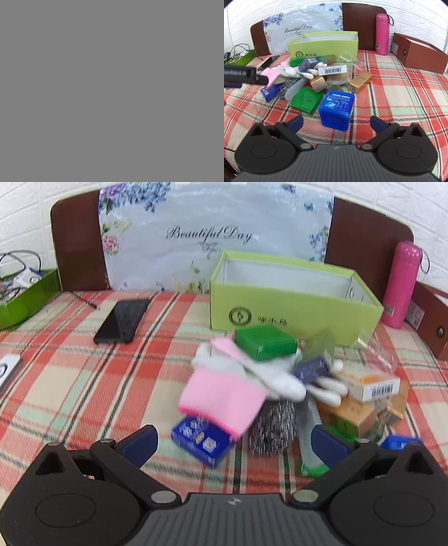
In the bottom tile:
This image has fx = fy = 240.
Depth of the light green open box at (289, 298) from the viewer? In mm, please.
332

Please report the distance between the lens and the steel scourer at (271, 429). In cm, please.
22.8

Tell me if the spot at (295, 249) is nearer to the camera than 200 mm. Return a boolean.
false

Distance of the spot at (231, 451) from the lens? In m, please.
0.240

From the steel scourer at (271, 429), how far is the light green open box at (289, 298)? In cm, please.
19.7

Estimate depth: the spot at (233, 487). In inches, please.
8.2

